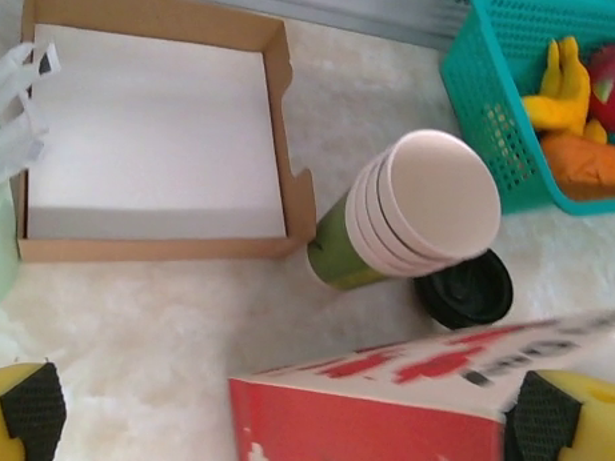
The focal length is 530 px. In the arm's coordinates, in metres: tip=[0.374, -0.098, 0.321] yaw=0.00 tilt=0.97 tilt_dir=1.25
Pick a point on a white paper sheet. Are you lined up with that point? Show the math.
White paper sheet: pixel (159, 153)
Where the gripper would land if it went straight down: (97, 433)
Gap right in the image ≈ 0.015 m
Gap up in the image ≈ 0.210 m
Image right, in the arm's axes = (cos(yaw), sin(yaw)) = (cos(0.00), sin(0.00)) = (1.000, 0.000)
Image up, in the arm's axes = (-sin(yaw), cos(yaw)) = (0.000, 1.000)
Move = gap right · image right + gap up · image up = 0.015 · (1.000, 0.000) + 0.210 · (0.000, 1.000) = (0.015, 0.210) m
Goal = tip + move = (0.374, -0.098) + (0.015, 0.210) = (0.389, 0.112) m
Length of the move = √(0.015² + 0.210²) = 0.211 m
Lined up (within 0.02 m)? 0.211 ≥ 0.02, so no
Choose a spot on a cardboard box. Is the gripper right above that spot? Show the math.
Cardboard box: pixel (110, 9)
Where the gripper would land if it went straight down: (97, 433)
Gap right in the image ≈ -0.044 m (as if seen from straight overhead; perspective puts the point's pixel right of the landing spot)
Gap up in the image ≈ 0.318 m
Image right, in the arm's axes = (cos(yaw), sin(yaw)) = (cos(0.00), sin(0.00)) = (1.000, 0.000)
Image up, in the arm's axes = (-sin(yaw), cos(yaw)) = (0.000, 1.000)
Move = gap right · image right + gap up · image up = -0.044 · (1.000, 0.000) + 0.318 · (0.000, 1.000) = (-0.044, 0.318) m
Goal = tip + move = (0.374, -0.098) + (-0.044, 0.318) = (0.330, 0.220) m
Length of the move = √((-0.044)² + 0.318²) = 0.321 m
Lined up (within 0.02 m)? 0.321 ≥ 0.02, so no
